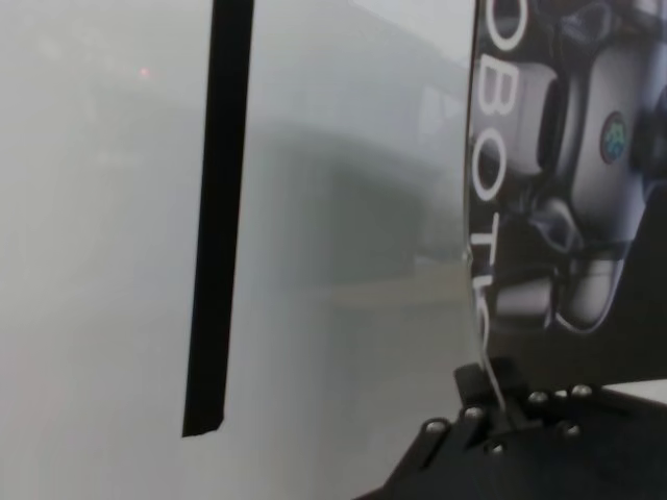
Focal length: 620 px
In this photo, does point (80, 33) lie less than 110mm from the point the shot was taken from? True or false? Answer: false
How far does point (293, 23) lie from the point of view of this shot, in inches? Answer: 8.9in
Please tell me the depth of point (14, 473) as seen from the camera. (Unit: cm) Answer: 19.1cm
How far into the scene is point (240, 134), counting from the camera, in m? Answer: 0.220m
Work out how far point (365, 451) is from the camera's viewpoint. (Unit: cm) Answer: 29.1cm
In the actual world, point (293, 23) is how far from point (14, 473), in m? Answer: 0.174m
